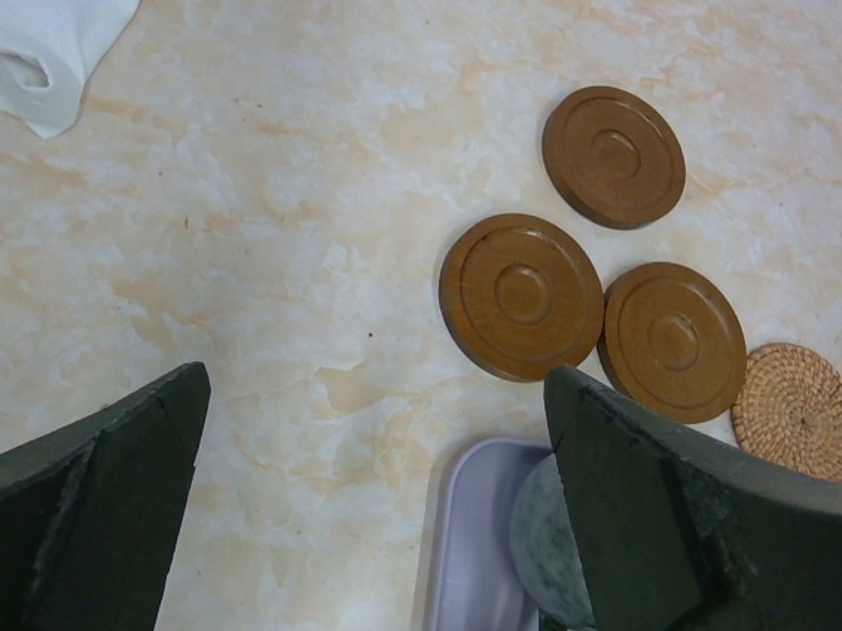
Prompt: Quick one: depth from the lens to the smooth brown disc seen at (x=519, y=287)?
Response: 37.1 cm

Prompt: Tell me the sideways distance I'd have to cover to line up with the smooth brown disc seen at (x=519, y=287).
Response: right: 9.1 cm

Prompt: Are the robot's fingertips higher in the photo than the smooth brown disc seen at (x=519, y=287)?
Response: no

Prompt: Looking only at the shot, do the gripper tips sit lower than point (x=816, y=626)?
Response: no

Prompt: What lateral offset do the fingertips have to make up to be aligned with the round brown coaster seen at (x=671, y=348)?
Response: right: 19.7 cm

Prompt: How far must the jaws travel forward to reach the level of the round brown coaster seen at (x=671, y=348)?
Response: 14.7 cm

